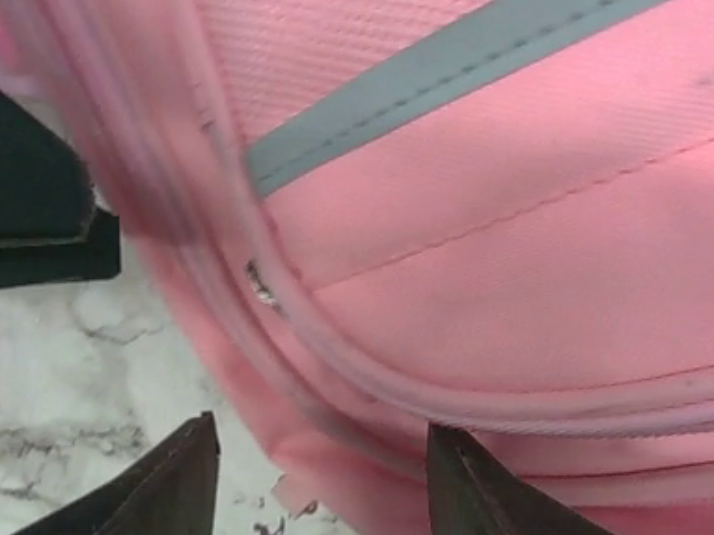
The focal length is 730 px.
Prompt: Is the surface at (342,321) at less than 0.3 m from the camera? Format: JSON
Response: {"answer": true}

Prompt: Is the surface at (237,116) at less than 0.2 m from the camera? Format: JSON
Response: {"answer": true}

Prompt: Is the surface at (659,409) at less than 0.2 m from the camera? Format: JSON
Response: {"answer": true}

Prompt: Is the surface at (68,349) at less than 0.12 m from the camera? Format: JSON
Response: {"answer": false}

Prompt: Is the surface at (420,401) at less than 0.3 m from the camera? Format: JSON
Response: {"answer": true}

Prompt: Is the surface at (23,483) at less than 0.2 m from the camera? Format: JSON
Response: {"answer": false}

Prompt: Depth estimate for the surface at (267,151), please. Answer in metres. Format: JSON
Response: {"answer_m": 0.132}

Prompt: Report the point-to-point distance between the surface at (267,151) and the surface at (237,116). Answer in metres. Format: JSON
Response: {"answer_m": 0.009}

